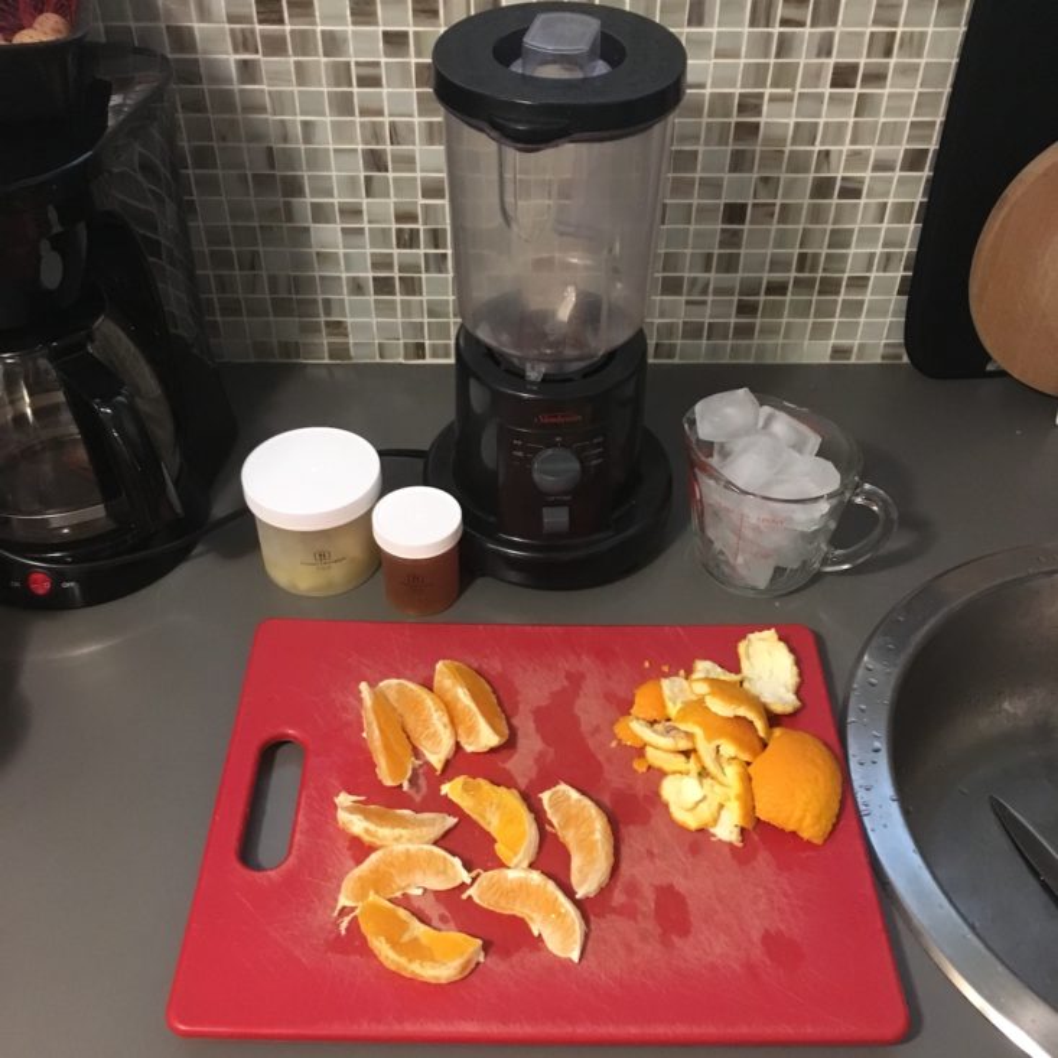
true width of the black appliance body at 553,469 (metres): 0.182
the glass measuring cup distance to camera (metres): 1.084
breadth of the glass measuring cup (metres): 0.129
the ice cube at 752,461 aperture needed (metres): 0.036
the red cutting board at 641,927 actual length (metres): 0.366
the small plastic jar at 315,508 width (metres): 0.078
